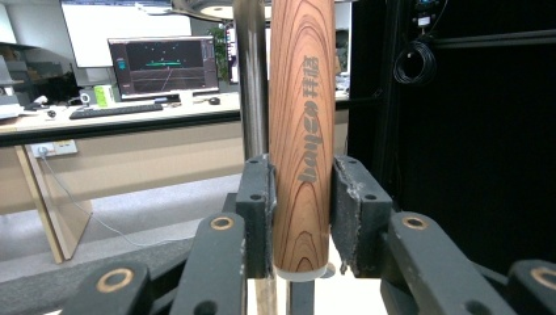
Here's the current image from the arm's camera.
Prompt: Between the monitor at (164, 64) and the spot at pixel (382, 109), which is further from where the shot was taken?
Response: monitor at (164, 64)

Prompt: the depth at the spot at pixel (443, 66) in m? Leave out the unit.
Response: 1.08

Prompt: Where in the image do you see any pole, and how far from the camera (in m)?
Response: (252, 79), 0.17 m

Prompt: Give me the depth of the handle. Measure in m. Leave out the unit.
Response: 0.09

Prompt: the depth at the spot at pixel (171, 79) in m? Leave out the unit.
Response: 2.08

